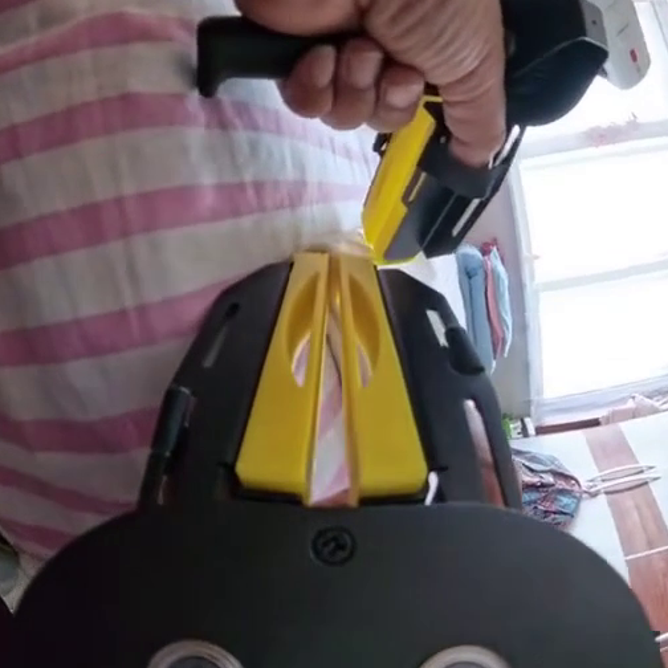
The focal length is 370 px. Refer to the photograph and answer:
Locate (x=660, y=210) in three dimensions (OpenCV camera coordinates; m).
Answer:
(2.415, -0.772, 1.996)

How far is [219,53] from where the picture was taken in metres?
0.120

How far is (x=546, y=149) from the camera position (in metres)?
2.050

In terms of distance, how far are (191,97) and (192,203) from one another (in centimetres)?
5.1

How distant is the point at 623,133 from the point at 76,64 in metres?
2.988

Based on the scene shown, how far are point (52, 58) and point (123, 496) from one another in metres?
0.205

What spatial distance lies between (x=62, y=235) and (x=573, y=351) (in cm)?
308.3

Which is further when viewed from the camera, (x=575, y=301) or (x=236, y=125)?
(x=575, y=301)

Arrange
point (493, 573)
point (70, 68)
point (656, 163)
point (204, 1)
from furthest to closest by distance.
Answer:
point (656, 163)
point (204, 1)
point (70, 68)
point (493, 573)

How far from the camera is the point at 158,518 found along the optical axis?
53 millimetres

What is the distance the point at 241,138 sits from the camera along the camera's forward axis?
164mm

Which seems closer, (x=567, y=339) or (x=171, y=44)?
(x=171, y=44)

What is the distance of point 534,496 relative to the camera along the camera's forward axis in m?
1.649

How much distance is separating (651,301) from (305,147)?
10.401 ft

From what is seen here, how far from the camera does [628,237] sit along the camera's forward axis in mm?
2141

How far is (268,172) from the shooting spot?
0.183 metres

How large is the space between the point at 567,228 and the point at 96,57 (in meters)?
2.815

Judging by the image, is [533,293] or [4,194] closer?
[4,194]

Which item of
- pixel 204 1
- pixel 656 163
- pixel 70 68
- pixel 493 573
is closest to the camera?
pixel 493 573

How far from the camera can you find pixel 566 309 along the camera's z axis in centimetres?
243.6

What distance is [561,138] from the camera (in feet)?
6.548

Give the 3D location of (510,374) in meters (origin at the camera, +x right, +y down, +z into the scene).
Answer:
(1.262, 0.326, 2.528)

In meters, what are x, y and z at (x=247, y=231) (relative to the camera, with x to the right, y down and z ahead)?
(-0.042, -0.048, 0.170)
